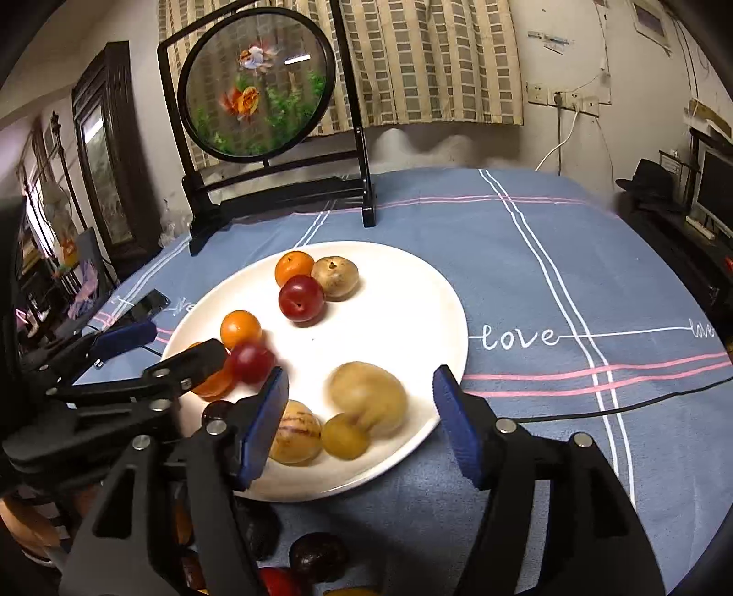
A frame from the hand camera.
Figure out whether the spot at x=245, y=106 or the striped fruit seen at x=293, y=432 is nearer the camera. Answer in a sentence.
Of the striped fruit seen at x=293, y=432 and the spot at x=245, y=106, the one in front from the camera's view is the striped fruit seen at x=293, y=432.
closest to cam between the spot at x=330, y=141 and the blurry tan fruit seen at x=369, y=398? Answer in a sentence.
In the comparison between the spot at x=330, y=141 and the blurry tan fruit seen at x=369, y=398, the closer to the camera is the blurry tan fruit seen at x=369, y=398.
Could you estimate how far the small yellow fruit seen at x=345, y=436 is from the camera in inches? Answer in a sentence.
The depth of the small yellow fruit seen at x=345, y=436 is 5.5 inches.
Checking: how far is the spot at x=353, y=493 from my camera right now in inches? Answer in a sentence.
The distance from the camera to the spot at x=353, y=493 comes out to 5.2 inches.
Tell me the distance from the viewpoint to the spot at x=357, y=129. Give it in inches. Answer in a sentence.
The distance from the camera to the spot at x=357, y=129 comes out to 14.9 inches.
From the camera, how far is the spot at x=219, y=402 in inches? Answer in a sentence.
Along the camera's viewing axis, the spot at x=219, y=402 is 6.5 inches out.
